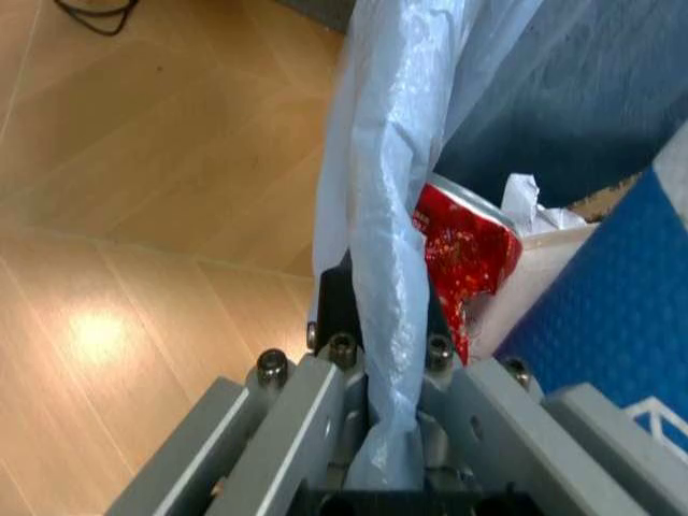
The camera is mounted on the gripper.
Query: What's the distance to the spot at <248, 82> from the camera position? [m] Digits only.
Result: 0.918
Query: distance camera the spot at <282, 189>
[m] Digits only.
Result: 0.894
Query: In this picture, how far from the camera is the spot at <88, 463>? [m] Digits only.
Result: 0.656
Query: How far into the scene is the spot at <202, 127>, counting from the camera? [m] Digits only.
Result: 0.855
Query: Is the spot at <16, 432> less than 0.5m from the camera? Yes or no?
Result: No.
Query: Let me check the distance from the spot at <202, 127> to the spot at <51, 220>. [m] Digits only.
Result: 0.346
